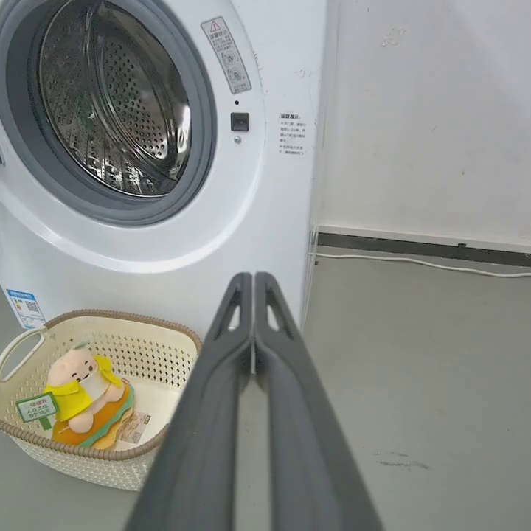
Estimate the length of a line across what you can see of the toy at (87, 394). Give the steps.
Actual size ≈ 14.0 cm
Edge pixels: (45, 388), (132, 402)
Apparent size = √((132 - 45)² + (402 - 388)²) = 88 px
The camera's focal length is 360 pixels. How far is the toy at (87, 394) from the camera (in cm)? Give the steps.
Depth = focal length × actual size / apparent size = 360 × 14.0 / 88 = 57.3 cm
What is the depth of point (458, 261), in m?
0.989
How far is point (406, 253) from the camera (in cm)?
102.3
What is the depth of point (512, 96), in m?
0.772
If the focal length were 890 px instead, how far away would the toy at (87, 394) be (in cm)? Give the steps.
Depth = focal length × actual size / apparent size = 890 × 14.0 / 88 = 141.6 cm
